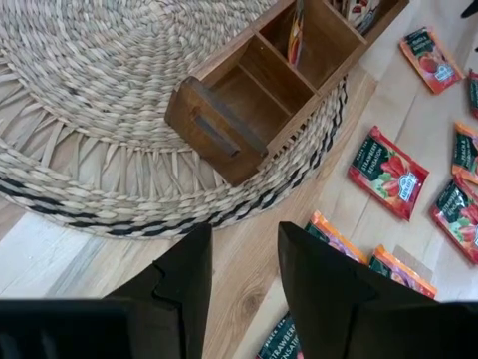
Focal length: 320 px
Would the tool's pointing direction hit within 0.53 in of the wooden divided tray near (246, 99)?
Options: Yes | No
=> No
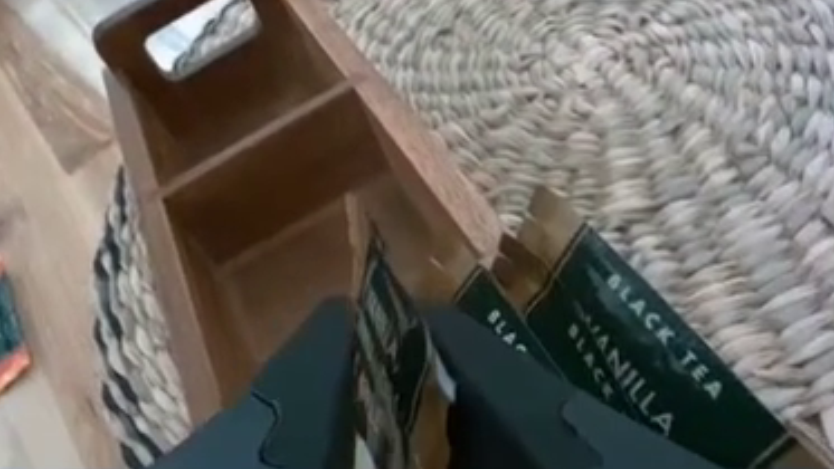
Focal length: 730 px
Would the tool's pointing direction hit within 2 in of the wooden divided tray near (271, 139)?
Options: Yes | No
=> Yes
